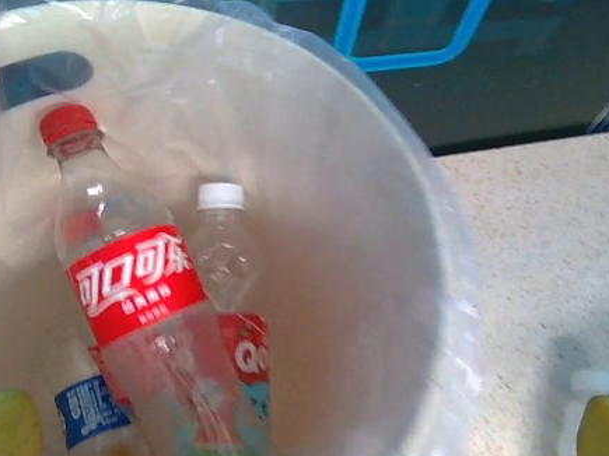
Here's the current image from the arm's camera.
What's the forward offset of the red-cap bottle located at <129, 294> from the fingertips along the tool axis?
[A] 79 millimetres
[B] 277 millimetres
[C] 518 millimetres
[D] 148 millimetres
[D]
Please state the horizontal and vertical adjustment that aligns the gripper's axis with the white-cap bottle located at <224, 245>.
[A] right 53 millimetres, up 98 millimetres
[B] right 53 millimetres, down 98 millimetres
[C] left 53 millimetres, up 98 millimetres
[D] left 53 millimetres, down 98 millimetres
[D]
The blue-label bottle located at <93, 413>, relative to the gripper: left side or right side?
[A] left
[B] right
[A]
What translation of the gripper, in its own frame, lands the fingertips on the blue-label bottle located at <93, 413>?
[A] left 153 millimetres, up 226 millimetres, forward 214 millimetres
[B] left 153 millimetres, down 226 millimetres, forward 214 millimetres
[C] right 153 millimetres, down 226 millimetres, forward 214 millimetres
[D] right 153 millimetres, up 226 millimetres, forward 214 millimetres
[B]
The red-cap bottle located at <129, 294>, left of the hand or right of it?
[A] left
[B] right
[A]
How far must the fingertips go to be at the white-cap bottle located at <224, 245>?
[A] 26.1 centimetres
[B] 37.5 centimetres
[A]
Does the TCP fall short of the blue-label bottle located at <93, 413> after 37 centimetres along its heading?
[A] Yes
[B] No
[B]
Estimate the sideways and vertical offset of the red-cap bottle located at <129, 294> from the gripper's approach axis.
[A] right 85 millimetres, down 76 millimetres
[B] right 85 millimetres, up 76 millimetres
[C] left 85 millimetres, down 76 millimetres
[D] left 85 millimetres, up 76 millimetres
[C]
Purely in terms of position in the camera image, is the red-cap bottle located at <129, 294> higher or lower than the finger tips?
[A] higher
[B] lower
[A]
